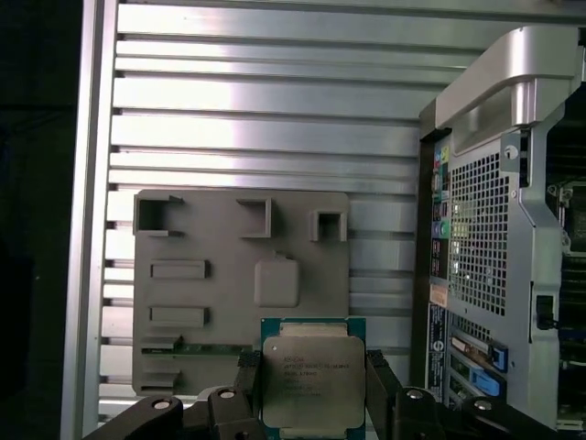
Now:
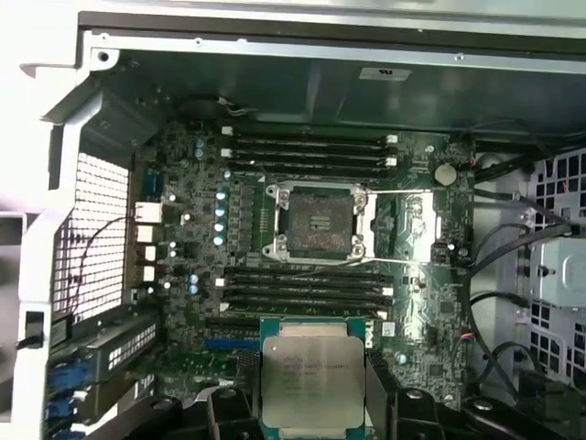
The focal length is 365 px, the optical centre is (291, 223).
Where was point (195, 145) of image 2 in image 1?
hidden
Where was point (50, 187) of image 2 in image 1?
[521, 185]
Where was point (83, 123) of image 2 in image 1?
[548, 130]
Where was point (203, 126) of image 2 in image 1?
hidden
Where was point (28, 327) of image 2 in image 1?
[538, 310]
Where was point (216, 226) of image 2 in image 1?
hidden
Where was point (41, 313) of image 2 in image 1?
[550, 297]
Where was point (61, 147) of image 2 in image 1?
[530, 149]
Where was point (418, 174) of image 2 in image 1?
out of view
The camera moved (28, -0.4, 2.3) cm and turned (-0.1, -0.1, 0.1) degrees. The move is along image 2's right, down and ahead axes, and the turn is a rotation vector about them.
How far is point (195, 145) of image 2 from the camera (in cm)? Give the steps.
Same point in image 1: hidden, so can't triangulate
Depth by eye ≈ 33.4 cm
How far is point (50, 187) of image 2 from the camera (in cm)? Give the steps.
Same point in image 1: (521, 185)
Lens distortion: small
Corrected for the turn = (521, 185) rotated by (0.1, 0.1, -0.1) degrees = (522, 184)
Disparity in x = 522 − 50 = 472 px
Pixels from centre = 522 − 291 = 231 px
Depth = (focal length × move right − pixels from centre × move ahead) / disparity = (365 × 28 − 231 × 2.3) / 472 = (10220 − 531.3) / 472 = 9688.7 / 472 = 20.5 cm
